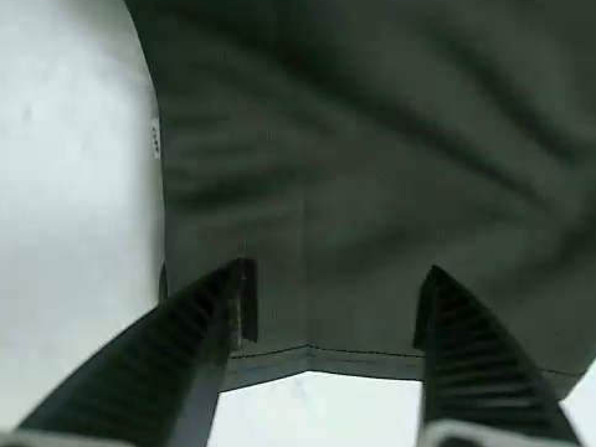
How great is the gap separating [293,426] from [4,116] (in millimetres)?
163

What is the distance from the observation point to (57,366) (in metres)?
0.223

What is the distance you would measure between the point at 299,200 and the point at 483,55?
0.076 metres

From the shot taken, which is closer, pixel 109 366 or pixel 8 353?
pixel 109 366

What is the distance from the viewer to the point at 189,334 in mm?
107

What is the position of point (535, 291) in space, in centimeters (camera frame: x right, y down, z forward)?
(8.7, 2.5, 20.9)

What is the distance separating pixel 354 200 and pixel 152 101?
77mm

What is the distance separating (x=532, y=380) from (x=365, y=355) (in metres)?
0.128

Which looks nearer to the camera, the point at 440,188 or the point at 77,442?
the point at 77,442

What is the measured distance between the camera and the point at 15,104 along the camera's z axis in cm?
18.1

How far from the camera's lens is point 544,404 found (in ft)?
0.289

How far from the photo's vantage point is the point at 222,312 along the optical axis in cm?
11.8

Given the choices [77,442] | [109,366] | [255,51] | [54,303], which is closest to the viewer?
[77,442]

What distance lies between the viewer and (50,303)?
0.692ft

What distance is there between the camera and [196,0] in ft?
0.537

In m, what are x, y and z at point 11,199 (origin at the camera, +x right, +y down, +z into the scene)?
(-0.099, -0.008, 0.194)

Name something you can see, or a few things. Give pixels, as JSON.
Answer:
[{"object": "dark shirt", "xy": [401, 88]}]

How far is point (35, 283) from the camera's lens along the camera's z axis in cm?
20.7
